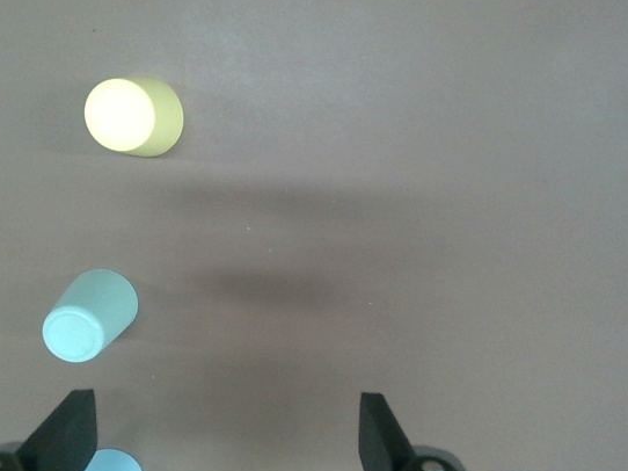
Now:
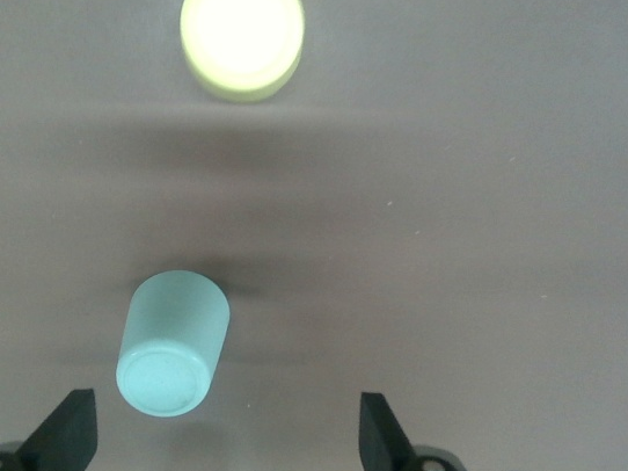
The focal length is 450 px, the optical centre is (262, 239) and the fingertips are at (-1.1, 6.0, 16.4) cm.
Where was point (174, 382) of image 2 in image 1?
[79, 336]
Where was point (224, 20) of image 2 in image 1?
[106, 113]
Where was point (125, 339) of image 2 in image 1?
[53, 307]
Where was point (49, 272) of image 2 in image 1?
[14, 264]
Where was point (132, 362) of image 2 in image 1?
[53, 319]
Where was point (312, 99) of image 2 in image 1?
[191, 156]
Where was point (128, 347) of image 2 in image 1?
[52, 311]
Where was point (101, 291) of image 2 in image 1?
[49, 280]
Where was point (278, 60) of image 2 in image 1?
[139, 136]
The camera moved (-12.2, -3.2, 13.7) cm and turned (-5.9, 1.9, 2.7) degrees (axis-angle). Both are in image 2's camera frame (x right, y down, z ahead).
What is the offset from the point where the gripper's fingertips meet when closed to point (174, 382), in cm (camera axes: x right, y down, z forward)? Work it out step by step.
Match in image 1: (79, 336)
Lens distortion: small
Corrected for the turn = (79, 336) rotated by (5.9, -1.9, -2.7) degrees = (68, 298)
Disparity in x = 68 - 174 = -106 px
Pixels from centre = 68 - 262 = -194 px
Depth = (focal length · move right - pixels from centre · move ahead) / disparity = (450 · (-12.2) - (-194) · 13.7) / (-106) = (-5490 - (-2657.8)) / (-106) = -2832.2 / (-106) = 26.7 cm
Right of the camera = (x - centre x) · depth / focal length = (174 - 262) · 26.7 / 450 = -5.2 cm
Down from the camera = (y - centre y) · depth / focal length = (382 - 239) · 26.7 / 450 = 8.5 cm
Offset = (right, down, depth) - fingertips = (-5.2, 8.5, 26.7) - (-1.1, 6.0, 16.4) = (-4.1, 2.5, 10.3) cm
If I closed now, would that point be between the fingertips? no
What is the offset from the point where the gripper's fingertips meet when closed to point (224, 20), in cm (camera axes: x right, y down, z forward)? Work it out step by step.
Match in image 1: (106, 113)
Lens distortion: small
Corrected for the turn = (106, 113) rotated by (5.9, -1.9, -2.7) degrees = (76, 68)
Disparity in x = 76 - 224 = -148 px
Pixels from centre = 76 - 262 = -186 px
Depth = (focal length · move right - pixels from centre · move ahead) / disparity = (450 · (-12.2) - (-186) · 13.7) / (-148) = (-5490 - (-2548.2)) / (-148) = -2941.8 / (-148) = 19.9 cm
Right of the camera = (x - centre x) · depth / focal length = (224 - 262) · 19.9 / 450 = -1.7 cm
Down from the camera = (y - centre y) · depth / focal length = (20 - 239) · 19.9 / 450 = -9.7 cm
Offset = (right, down, depth) - fingertips = (-1.7, -9.7, 19.9) - (-1.1, 6.0, 16.4) = (-0.6, -15.7, 3.5) cm
If I closed now, would that point be between the fingertips? no
